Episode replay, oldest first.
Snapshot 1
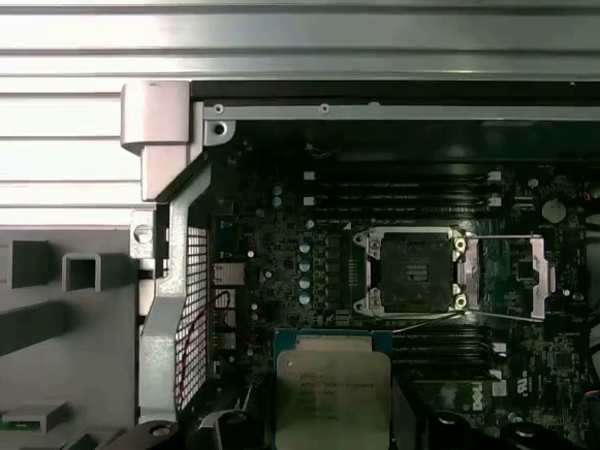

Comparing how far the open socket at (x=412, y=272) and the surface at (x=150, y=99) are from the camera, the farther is the open socket at (x=412, y=272).
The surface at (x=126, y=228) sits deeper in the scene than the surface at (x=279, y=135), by 12.1 cm.
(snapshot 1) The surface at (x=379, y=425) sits 14.9 cm from the camera.
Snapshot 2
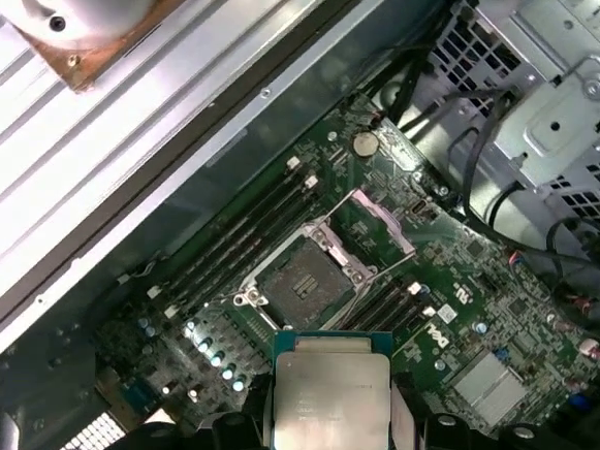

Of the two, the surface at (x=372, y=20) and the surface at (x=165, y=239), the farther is the surface at (x=165, y=239).
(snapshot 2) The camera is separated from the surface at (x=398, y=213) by 33.3 cm.
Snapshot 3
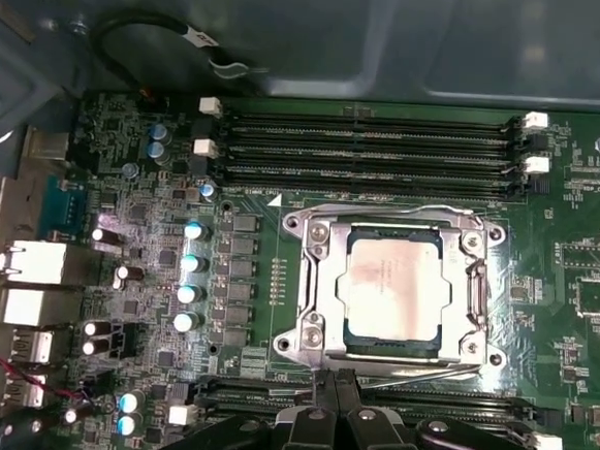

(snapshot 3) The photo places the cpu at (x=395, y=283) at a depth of 17.8 cm.
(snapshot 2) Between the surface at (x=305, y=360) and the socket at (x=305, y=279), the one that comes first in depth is the surface at (x=305, y=360).
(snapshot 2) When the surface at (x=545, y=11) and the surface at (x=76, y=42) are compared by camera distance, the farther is the surface at (x=76, y=42).
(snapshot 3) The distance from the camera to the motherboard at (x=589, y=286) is 18.2 cm.
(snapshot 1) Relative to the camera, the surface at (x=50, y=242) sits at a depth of 36.0 cm.
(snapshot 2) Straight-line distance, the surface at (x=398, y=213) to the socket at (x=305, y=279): 9.3 cm.
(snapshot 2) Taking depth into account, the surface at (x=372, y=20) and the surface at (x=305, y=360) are 16.6 cm apart.
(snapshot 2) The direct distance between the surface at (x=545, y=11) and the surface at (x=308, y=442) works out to 28.4 cm.
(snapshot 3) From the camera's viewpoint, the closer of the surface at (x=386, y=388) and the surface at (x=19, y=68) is the surface at (x=19, y=68).
